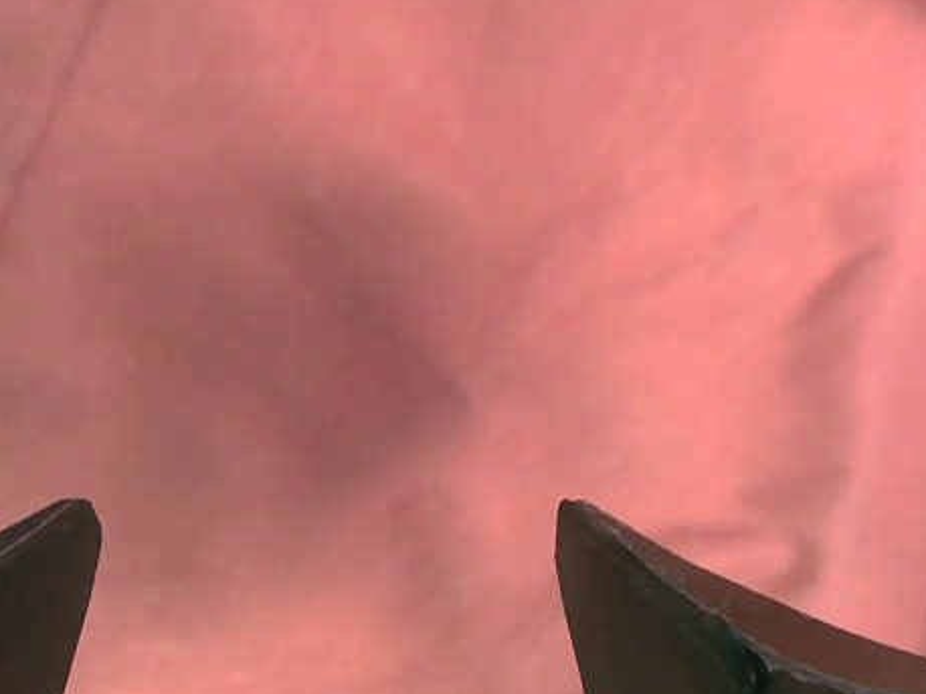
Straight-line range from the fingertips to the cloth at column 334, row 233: 6.0 cm.
